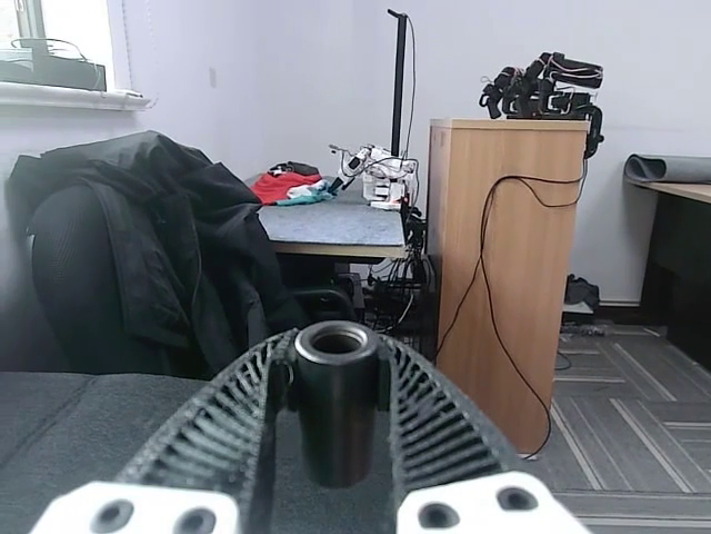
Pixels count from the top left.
(1) What depth would a depth sensor at the camera report for the point at (370, 99)? (Unit: cm) A rough figure will do. Just the number.
Solution: 168
(2) Using depth, how far is the point at (370, 99) from the point at (90, 352)? (Unit: cm) A rough figure will do. Just the number.
Solution: 129
(3) Looking from the camera, how much further away is the point at (604, 218) than the point at (72, 460)? (Unit: cm) A rough figure will do. Just the number.
Solution: 151
(4) Please tell me whether the point at (90, 352) or the point at (639, 492) is farther from the camera.
Solution: point at (639, 492)
(5) If you stretched a string from the point at (604, 218) straight to the point at (72, 460), how long would it be? (Unit: cm) A rough figure will do. Just the number.
Solution: 192
(6) Which one's further back, the point at (359, 238) or the point at (59, 320)?
Solution: point at (359, 238)
